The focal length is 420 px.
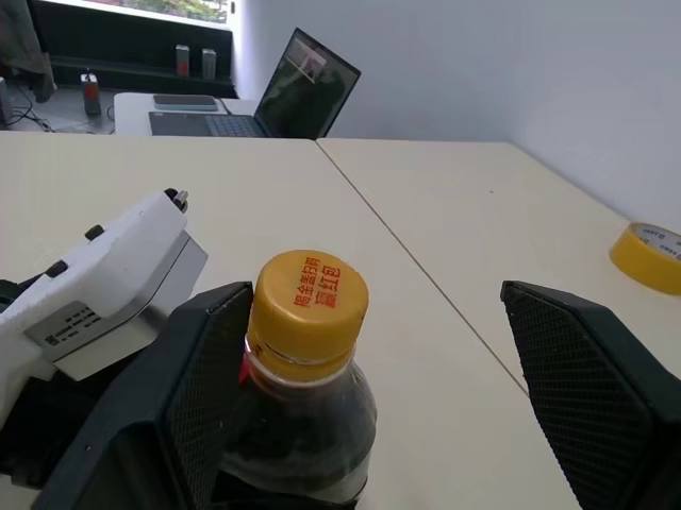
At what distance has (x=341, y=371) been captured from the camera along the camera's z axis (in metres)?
0.110

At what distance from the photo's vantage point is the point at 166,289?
11.4 centimetres

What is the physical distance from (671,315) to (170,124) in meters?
0.928

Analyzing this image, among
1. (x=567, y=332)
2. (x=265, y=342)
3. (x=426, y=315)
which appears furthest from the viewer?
(x=426, y=315)

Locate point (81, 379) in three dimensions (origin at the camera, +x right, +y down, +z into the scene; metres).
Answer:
(-0.077, 0.037, 0.125)

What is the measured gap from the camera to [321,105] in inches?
33.36

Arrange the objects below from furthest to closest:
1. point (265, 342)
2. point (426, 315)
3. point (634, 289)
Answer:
point (634, 289)
point (426, 315)
point (265, 342)

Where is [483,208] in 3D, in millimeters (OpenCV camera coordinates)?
(182, -59, 515)

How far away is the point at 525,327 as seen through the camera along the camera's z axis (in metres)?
0.093

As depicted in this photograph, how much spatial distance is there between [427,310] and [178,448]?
0.297 metres

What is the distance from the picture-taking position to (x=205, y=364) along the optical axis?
7.1cm

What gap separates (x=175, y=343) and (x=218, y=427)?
1.9 centimetres

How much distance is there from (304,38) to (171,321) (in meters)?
0.980

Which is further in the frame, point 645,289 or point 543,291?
point 645,289

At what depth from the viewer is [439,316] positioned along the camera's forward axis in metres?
0.338

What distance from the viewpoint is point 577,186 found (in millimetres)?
643

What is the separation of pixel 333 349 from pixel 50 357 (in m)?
0.077

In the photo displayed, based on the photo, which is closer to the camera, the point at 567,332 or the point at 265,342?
the point at 567,332

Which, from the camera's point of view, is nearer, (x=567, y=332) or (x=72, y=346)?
(x=567, y=332)

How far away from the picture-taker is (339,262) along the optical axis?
0.112 meters

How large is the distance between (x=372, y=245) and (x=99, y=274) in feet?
1.038

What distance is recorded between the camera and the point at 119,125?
34.71 inches

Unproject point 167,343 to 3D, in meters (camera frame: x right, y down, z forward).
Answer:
(-0.028, 0.014, 0.069)
